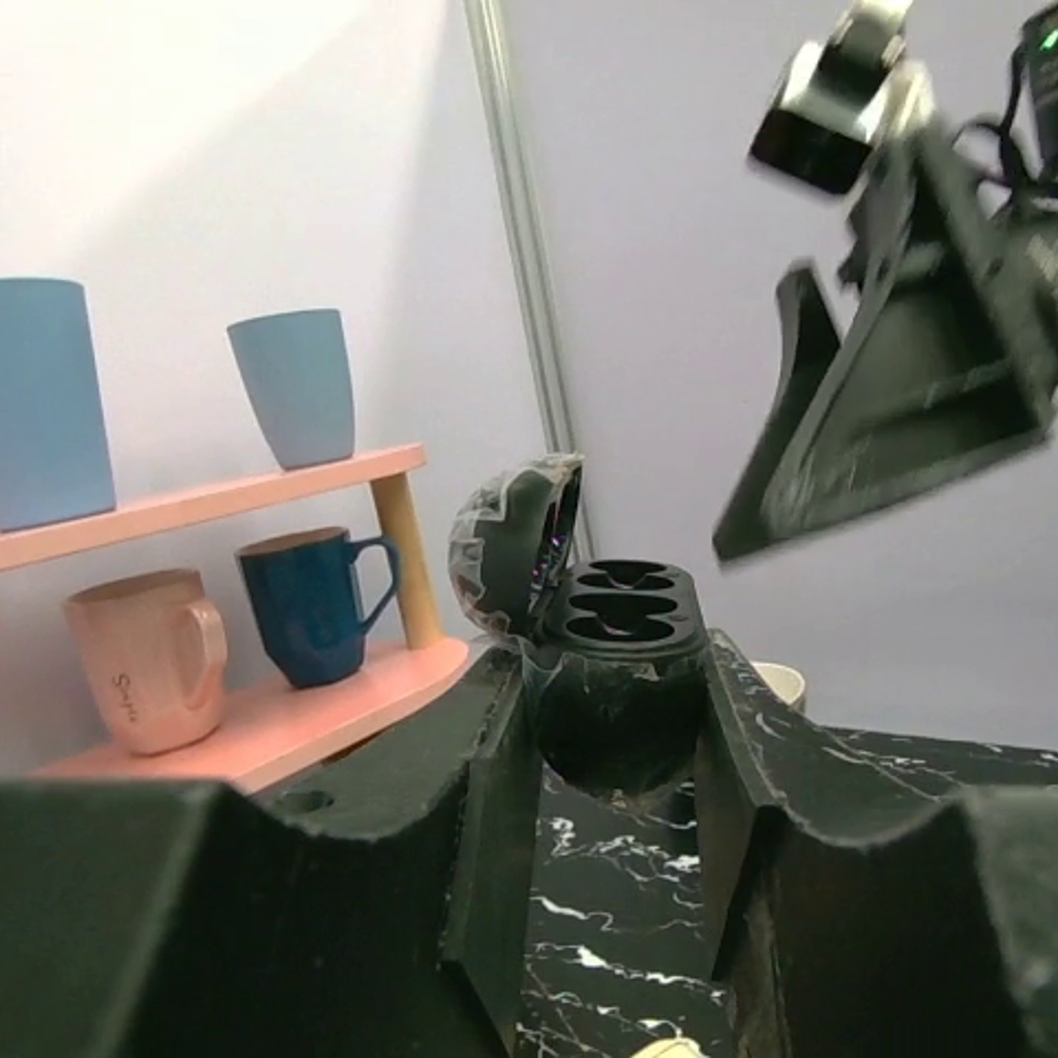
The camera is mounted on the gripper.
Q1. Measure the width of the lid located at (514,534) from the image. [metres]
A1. 0.018

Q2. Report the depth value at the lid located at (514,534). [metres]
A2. 0.115

